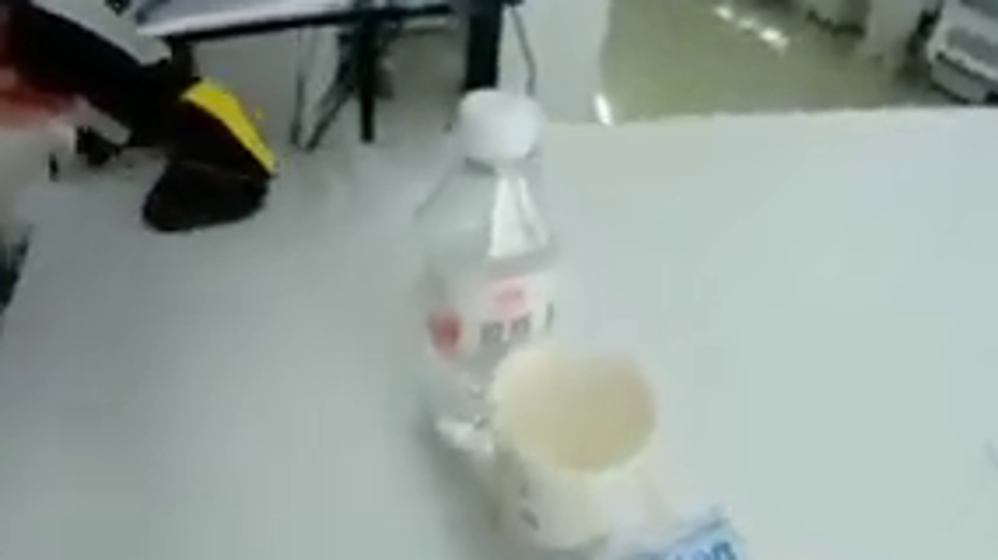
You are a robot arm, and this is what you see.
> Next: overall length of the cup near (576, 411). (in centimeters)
8.5
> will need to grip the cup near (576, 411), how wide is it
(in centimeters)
5.9
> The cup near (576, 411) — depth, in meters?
0.292
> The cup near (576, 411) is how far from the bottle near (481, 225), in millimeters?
83
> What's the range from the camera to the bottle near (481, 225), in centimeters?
29.1
